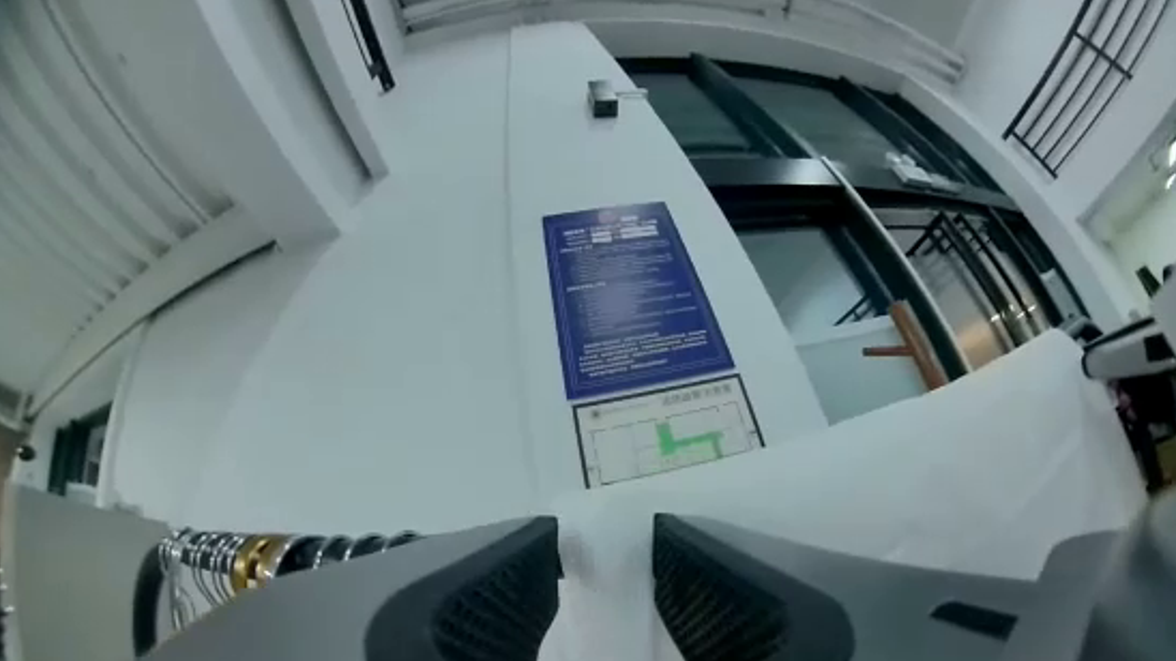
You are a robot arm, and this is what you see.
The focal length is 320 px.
Tell me how far into the scene the blue notice at [636, 316] sits, measured from the camera. Roughly is fine.
603 mm

I'm curious how wide the blue notice at [636, 316] is. Roughly is fine.
297 mm

